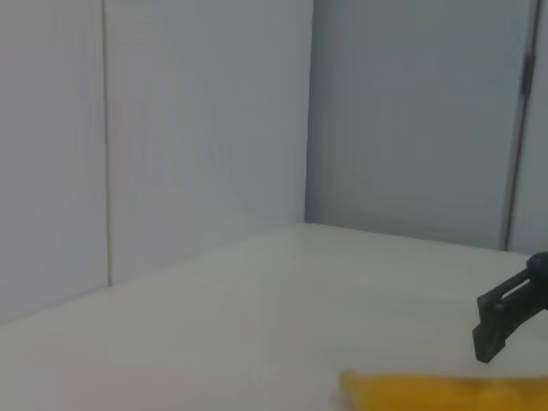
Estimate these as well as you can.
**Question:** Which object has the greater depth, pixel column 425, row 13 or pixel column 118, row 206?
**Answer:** Pixel column 425, row 13 is farther.

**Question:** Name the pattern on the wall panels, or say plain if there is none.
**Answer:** plain

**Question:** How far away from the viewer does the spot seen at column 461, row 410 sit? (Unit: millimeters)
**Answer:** Its depth is about 471 millimeters.

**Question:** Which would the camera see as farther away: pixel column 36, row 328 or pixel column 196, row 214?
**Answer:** Pixel column 196, row 214 is further away.

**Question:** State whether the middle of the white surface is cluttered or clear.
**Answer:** clear of objects

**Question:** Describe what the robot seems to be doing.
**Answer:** handling or approaching a yellow object

